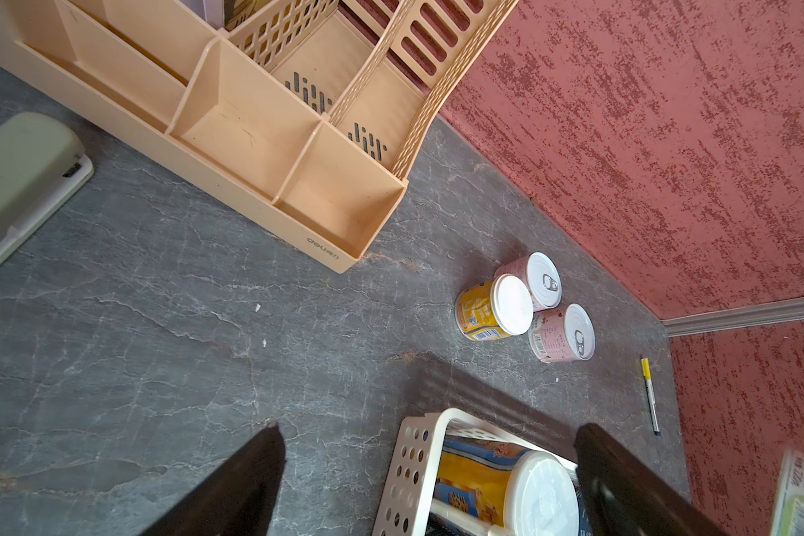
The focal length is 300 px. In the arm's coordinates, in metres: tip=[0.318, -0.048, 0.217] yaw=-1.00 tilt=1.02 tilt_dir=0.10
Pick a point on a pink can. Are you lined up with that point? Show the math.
Pink can: at (545, 281)
Where the gripper would land if it went straight down: (281, 417)
Offset right in the image ≈ 0.307 m
Offset up in the image ≈ 0.157 m
Image right, in the arm's axes = (cos(yaw), sin(yaw)) = (cos(-1.00), sin(-1.00)) = (0.540, -0.841)
Image up, in the arm's axes = (-sin(yaw), cos(yaw)) = (0.841, 0.540)
Move = offset right * image right + offset up * image up = 0.307 * (0.540, -0.841) + 0.157 * (0.841, 0.540) = (0.298, -0.173) m
Target = tip + move = (0.318, -0.048) + (0.298, -0.173) = (0.616, -0.221) m
Length of the move = sqrt(0.298^2 + (-0.173)^2) = 0.345 m
Lined up (within 0.02 m)? 0.345 >= 0.02, so no
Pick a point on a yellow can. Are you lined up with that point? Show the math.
Yellow can: at (491, 306)
Where the gripper would land if it went straight down: (281, 417)
Offset right in the image ≈ 0.187 m
Offset up in the image ≈ 0.102 m
Image right, in the arm's axes = (cos(yaw), sin(yaw)) = (cos(-1.00), sin(-1.00)) = (0.540, -0.841)
Image up, in the arm's axes = (-sin(yaw), cos(yaw)) = (0.841, 0.540)
Move = offset right * image right + offset up * image up = 0.187 * (0.540, -0.841) + 0.102 * (0.841, 0.540) = (0.187, -0.102) m
Target = tip + move = (0.318, -0.048) + (0.187, -0.102) = (0.505, -0.150) m
Length of the move = sqrt(0.187^2 + (-0.102)^2) = 0.213 m
Lined up (within 0.02 m)? 0.213 >= 0.02, so no
